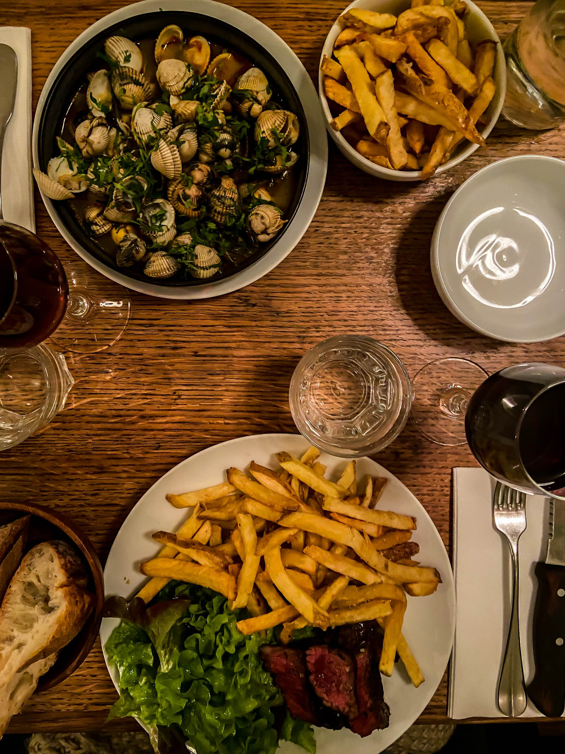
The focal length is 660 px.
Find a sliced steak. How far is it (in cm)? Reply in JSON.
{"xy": [369, 696], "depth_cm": 47.5}
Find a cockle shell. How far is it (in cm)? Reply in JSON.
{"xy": [251, 92], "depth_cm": 47.0}
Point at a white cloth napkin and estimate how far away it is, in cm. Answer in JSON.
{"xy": [488, 592], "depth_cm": 52.4}
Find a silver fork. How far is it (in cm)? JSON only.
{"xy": [513, 653], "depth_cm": 51.6}
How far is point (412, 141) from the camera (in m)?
0.48
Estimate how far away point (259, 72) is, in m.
0.48
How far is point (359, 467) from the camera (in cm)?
51.1
